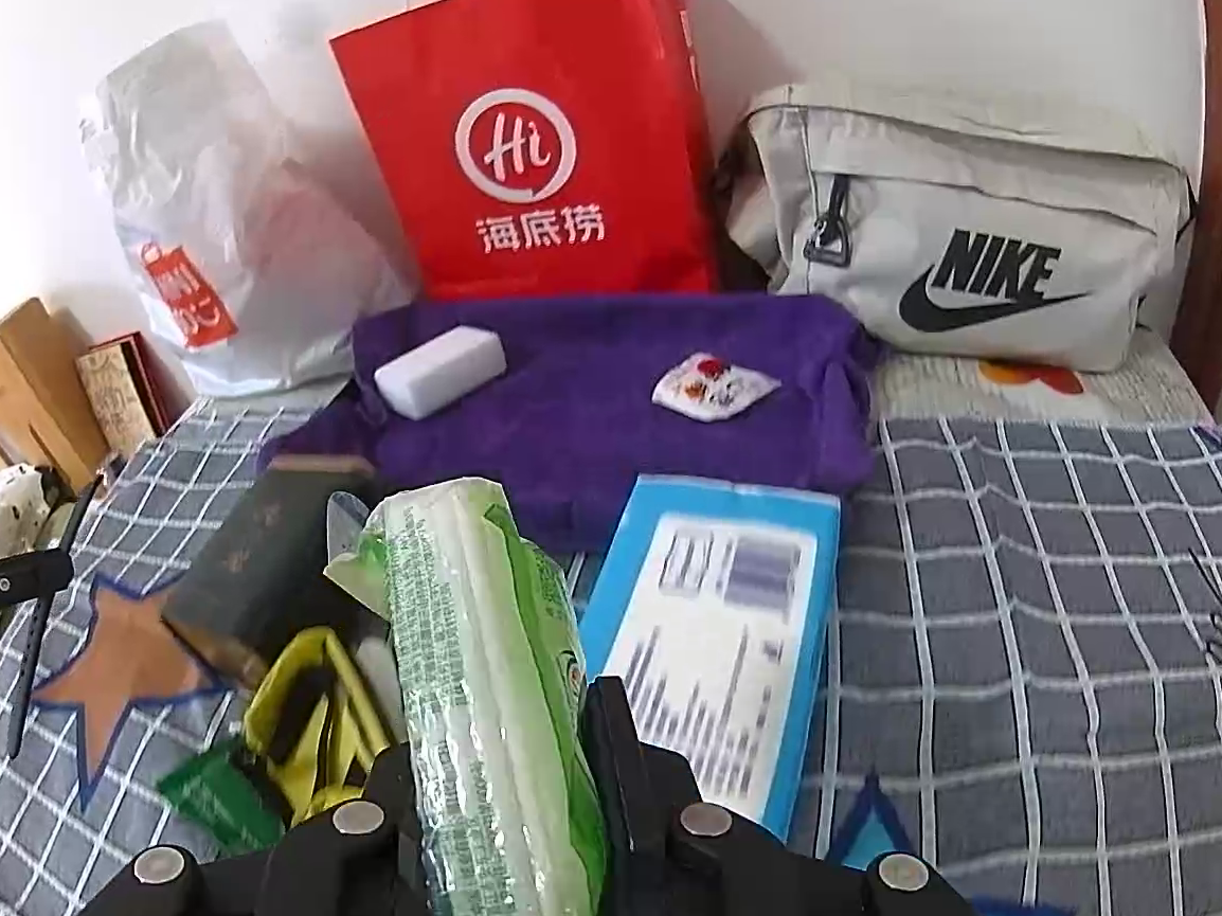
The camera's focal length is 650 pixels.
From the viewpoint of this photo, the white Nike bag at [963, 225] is 31.0cm away.
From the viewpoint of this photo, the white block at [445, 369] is 43.5cm away.
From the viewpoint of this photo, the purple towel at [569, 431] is 40.1cm away.
